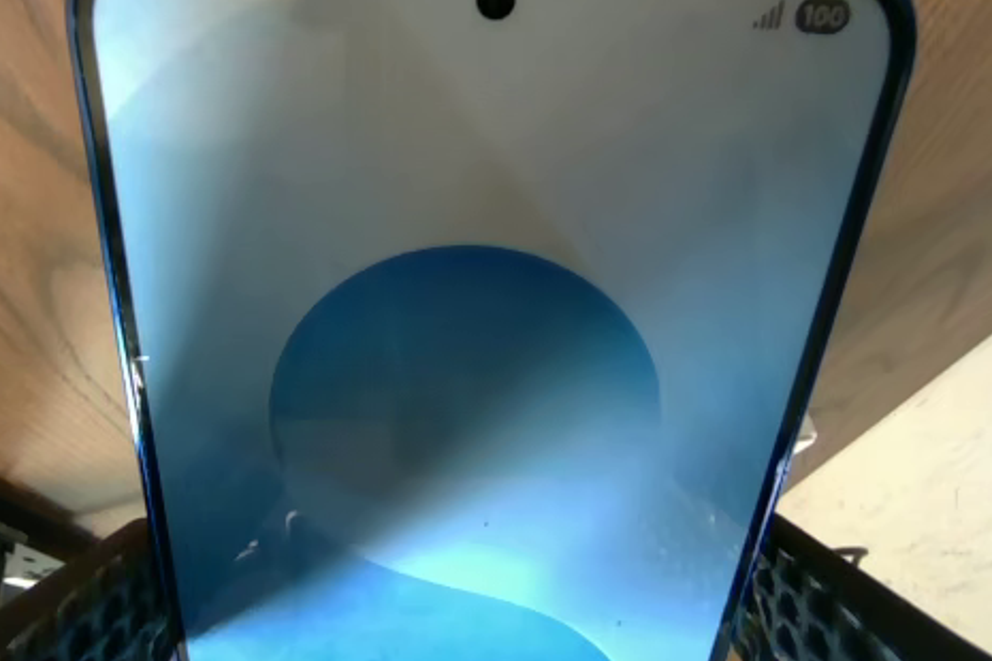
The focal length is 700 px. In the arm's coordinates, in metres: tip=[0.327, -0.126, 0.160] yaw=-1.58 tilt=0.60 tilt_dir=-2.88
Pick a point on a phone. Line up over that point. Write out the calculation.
Phone: at (487, 156)
Going straight down, the gripper lands at: (431, 559)
Gap right in the image ~ 0.010 m
Gap up in the image ~ 0.050 m
Image right, in the arm's axes = (cos(yaw), sin(yaw)) = (cos(-1.58), sin(-1.58)) = (-0.009, -1.000)
Image up, in the arm's axes = (-sin(yaw), cos(yaw)) = (1.000, -0.009)
Move = gap right * image right + gap up * image up = 0.010 * (-0.009, -1.000) + 0.050 * (1.000, -0.009) = (0.050, -0.010) m
Target = tip + move = (0.327, -0.126) + (0.050, -0.010) = (0.377, -0.136) m
Distance to move = sqrt(0.050**2 + (-0.010)**2) = 0.051 m
Lined up to begin with (within 0.02 m)? 0.051 >= 0.02, so no
